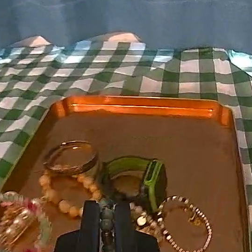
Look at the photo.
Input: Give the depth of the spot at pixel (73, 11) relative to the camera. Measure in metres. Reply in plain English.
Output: The spot at pixel (73, 11) sits 0.533 metres from the camera.
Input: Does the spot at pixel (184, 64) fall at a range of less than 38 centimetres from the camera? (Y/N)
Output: N.
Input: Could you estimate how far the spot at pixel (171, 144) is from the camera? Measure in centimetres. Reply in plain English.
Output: The spot at pixel (171, 144) sits 34.2 centimetres from the camera.
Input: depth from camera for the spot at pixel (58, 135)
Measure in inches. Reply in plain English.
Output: From the viewpoint of this photo, the spot at pixel (58, 135) is 14.7 inches away.
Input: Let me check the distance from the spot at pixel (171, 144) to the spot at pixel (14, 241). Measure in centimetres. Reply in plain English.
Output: The distance from the spot at pixel (171, 144) to the spot at pixel (14, 241) is 20.7 centimetres.
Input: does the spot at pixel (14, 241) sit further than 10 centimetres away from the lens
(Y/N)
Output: Y.
